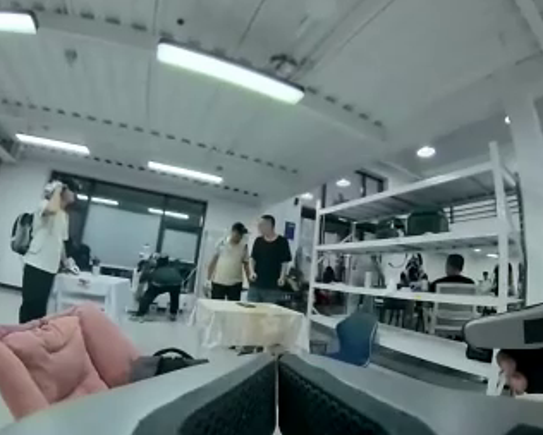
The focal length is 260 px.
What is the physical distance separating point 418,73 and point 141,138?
367.3 cm

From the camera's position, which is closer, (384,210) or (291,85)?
(291,85)

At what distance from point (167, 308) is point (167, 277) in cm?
99.7

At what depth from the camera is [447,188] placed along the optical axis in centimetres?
182.4

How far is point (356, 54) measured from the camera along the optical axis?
75.86 inches

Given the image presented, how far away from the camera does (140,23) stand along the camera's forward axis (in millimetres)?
1750

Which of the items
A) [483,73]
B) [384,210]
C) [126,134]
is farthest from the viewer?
[126,134]

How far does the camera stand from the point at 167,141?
3.81 meters

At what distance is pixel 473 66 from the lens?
1.71m

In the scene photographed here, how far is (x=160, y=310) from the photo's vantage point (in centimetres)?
465.9

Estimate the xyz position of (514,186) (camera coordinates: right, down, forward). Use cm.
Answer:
(186.4, -25.6, 156.0)

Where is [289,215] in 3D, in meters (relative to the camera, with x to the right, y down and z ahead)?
(0.425, -0.043, 6.091)

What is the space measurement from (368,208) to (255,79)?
67.10 inches

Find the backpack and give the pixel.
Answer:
(172, 356)

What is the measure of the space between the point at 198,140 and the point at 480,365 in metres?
4.09

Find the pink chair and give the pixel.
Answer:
(55, 368)

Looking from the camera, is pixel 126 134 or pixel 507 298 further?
pixel 126 134

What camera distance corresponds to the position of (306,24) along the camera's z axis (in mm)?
1504

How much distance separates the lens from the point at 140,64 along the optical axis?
224.2cm
